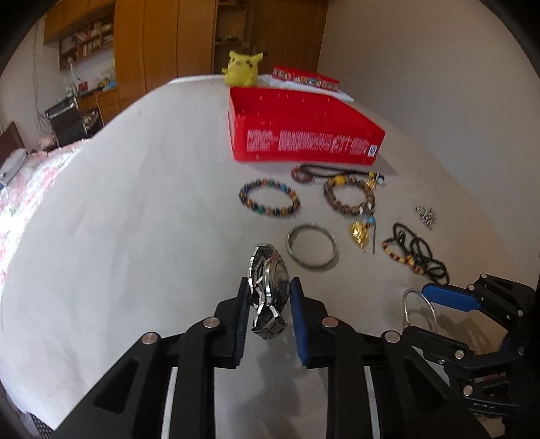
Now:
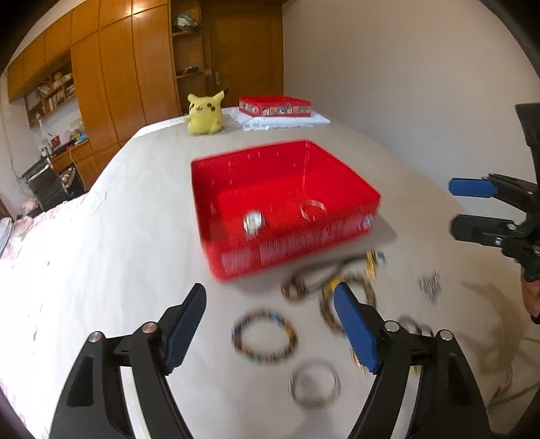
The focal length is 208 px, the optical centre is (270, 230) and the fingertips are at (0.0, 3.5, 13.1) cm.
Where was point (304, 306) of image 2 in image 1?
[310, 187]
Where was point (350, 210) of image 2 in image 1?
[358, 132]
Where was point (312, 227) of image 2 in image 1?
[325, 133]
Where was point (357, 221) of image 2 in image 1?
[363, 145]
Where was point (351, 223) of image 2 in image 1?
[358, 144]
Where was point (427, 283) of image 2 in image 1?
[423, 210]
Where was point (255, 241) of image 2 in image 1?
[277, 127]
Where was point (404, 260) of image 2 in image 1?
[403, 188]
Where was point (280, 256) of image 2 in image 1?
[295, 148]
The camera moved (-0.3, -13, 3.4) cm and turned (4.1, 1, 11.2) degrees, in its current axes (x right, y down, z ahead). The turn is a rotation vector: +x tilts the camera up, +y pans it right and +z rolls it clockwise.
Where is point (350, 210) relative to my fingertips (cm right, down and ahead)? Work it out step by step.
Same point in image 1: (358, 132)
Lens distortion: too large to triangulate
Estimated depth ≈ 24.5 cm
Right of the camera ≈ 10.0 cm
Down from the camera ≈ -2.4 cm
From the fingertips = (right, down, depth) − fingertips = (10.0, -2.4, 24.5) − (0.0, 3.5, 13.1) = (10.0, -5.9, 11.4) cm
Between the fingers? no
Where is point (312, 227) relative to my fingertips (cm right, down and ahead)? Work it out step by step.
Same point in image 1: (325, 133)
Lens distortion: too large to triangulate
Estimated depth ≈ 23.6 cm
Right of the camera = (x − centre x) × depth / focal length = (312 − 270) × 23.6 / 208 = 4.8 cm
Down from the camera = (y − centre y) × depth / focal length = (227 − 230) × 23.6 / 208 = -0.3 cm
From the fingertips = (right, down, depth) − fingertips = (4.8, -0.3, 23.6) − (0.0, 3.5, 13.1) = (4.8, -3.8, 10.5) cm
Between the fingers? no
